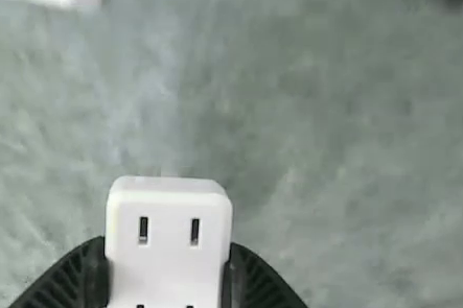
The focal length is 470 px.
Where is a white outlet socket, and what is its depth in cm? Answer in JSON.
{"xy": [168, 298], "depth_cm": 12.4}
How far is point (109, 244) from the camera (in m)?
0.120
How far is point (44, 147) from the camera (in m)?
0.161
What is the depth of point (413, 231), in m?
0.160
